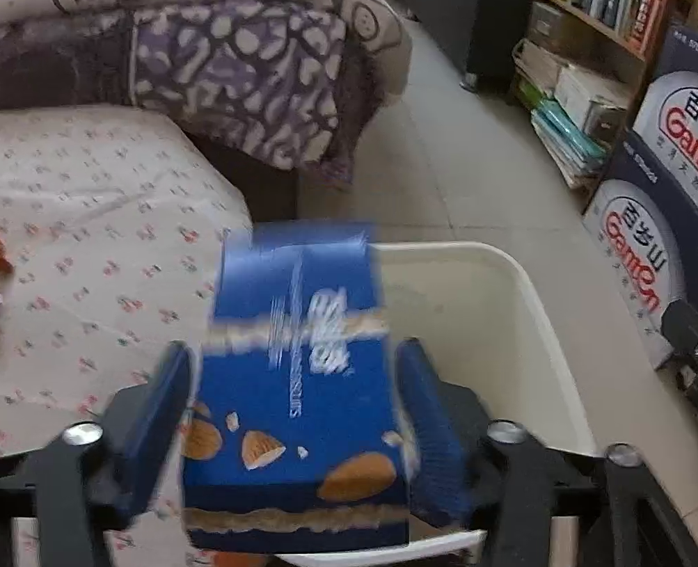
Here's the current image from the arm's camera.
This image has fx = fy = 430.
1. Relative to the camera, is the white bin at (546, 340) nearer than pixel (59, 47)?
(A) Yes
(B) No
A
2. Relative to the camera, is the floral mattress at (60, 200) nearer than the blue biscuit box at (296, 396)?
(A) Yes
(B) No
B
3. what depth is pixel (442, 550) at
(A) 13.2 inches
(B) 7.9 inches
B
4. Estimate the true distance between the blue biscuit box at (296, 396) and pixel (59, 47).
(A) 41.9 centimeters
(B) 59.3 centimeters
B
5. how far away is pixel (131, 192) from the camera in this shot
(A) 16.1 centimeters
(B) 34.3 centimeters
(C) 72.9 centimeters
B
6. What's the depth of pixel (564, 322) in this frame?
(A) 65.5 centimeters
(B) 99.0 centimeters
A
